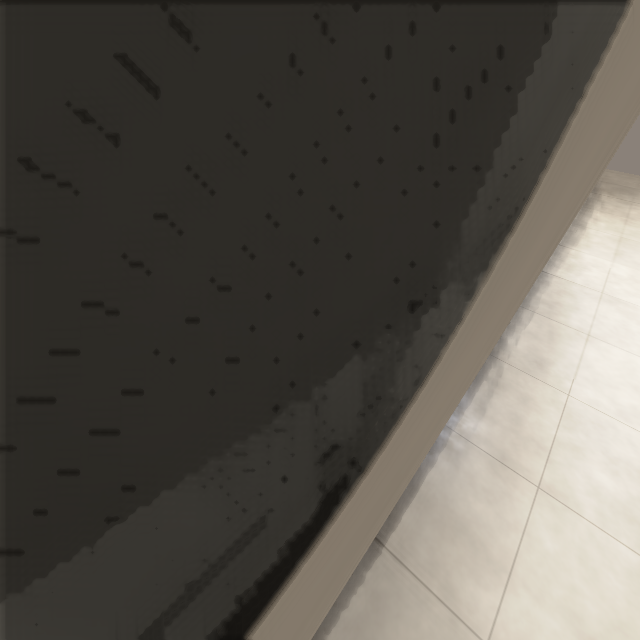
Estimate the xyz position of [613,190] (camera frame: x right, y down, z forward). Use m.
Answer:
(3.106, -1.370, 3.236)

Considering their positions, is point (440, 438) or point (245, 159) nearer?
point (245, 159)

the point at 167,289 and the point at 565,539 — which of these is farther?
the point at 565,539

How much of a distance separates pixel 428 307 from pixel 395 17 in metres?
0.22

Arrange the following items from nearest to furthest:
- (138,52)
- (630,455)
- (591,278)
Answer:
(138,52) → (630,455) → (591,278)

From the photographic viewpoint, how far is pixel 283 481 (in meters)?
0.20

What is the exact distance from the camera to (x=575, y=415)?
1266 mm

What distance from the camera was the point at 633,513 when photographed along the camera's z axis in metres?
1.01

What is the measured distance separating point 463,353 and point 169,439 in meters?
0.09

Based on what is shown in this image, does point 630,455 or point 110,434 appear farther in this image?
point 630,455

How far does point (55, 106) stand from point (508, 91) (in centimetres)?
21.9

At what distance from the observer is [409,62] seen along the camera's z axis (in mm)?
97

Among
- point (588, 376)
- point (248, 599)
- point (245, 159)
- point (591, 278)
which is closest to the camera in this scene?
point (245, 159)

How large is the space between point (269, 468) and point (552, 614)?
1166 mm

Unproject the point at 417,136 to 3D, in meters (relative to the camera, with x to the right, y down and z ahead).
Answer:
(0.039, -0.073, 0.122)

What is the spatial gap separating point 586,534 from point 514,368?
0.66m

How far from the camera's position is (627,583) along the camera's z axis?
875 mm

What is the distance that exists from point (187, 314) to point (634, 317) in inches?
96.71

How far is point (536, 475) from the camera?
1.09 metres

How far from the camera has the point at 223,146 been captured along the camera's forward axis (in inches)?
2.52

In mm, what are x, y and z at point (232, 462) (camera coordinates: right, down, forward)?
(-38, 62, 133)

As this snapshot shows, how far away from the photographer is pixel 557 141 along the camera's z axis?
387 millimetres

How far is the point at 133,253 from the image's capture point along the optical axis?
6.1 centimetres
